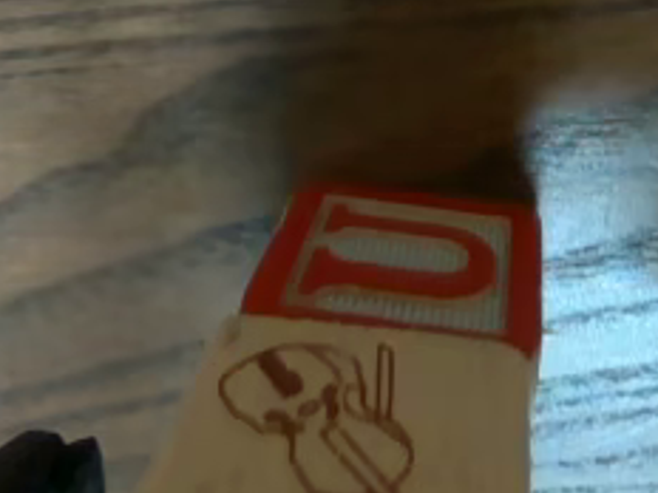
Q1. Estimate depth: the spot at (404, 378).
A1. 80 mm

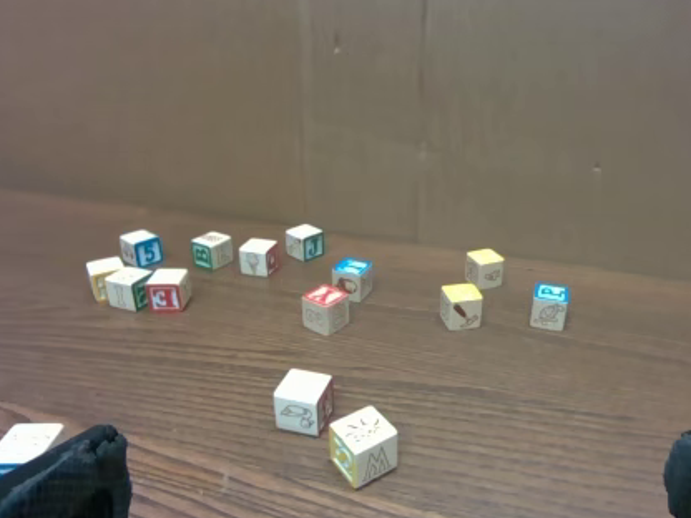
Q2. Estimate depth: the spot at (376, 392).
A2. 400 mm

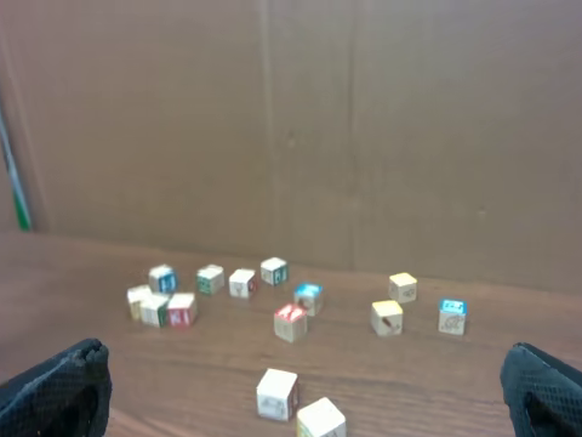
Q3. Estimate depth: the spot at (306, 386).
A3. 405 mm

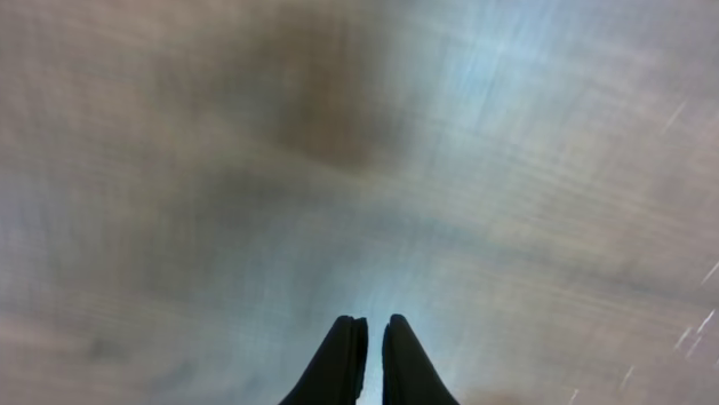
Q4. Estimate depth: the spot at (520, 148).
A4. 135 mm

